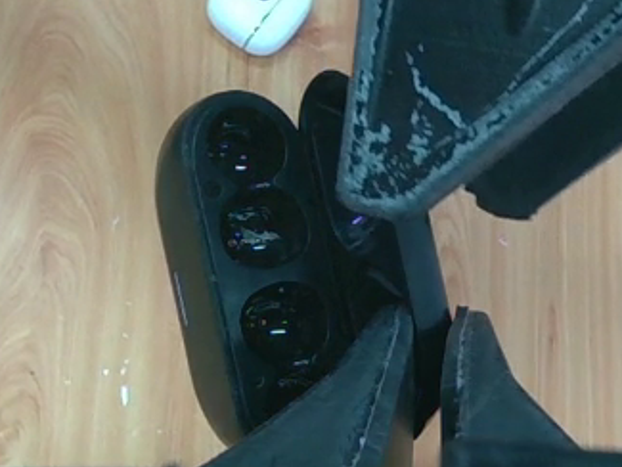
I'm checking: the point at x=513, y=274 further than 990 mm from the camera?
no
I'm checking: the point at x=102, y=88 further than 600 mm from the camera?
no
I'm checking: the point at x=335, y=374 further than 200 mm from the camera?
no
